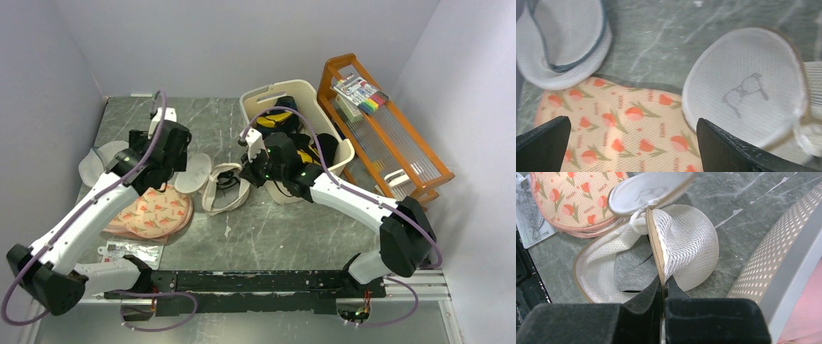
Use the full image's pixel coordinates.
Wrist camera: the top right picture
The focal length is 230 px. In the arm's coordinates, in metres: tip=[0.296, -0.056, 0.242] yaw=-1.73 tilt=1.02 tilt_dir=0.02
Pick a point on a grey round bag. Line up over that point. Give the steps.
Grey round bag: pixel (563, 34)
Going straight down, the gripper lands at: (676, 120)
Error right in the image: about -0.206 m
Error up in the image: about 0.155 m
Image right, in the arm's axes = (cos(yaw), sin(yaw)) = (cos(-1.73), sin(-1.73)) = (-0.159, -0.987)
Image up, in the arm's axes = (-sin(yaw), cos(yaw)) = (0.987, -0.159)
Move = error right * image right + error up * image up = -0.206 * (-0.159, -0.987) + 0.155 * (0.987, -0.159) = (0.186, 0.179) m
New position = tip + move = (0.296, -0.056) + (0.186, 0.179) = (0.482, 0.123) m
Distance to move = sqrt(0.186^2 + 0.179^2) = 0.258 m
Lined up already (within 0.02 m)? 0.258 >= 0.02, so no
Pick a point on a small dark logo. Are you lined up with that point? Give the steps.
Small dark logo: pixel (742, 87)
Going straight down, the gripper lands at: (676, 120)
Error right in the image: about 0.088 m
Error up in the image: about 0.043 m
Image right, in the arm's axes = (cos(yaw), sin(yaw)) = (cos(-1.73), sin(-1.73)) = (-0.159, -0.987)
Image up, in the arm's axes = (-sin(yaw), cos(yaw)) = (0.987, -0.159)
Move = error right * image right + error up * image up = 0.088 * (-0.159, -0.987) + 0.043 * (0.987, -0.159) = (0.028, -0.094) m
New position = tip + move = (0.296, -0.056) + (0.028, -0.094) = (0.324, -0.150) m
Distance to move = sqrt(0.028^2 + (-0.094)^2) = 0.098 m
Lined up (within 0.02 m)? 0.098 >= 0.02, so no
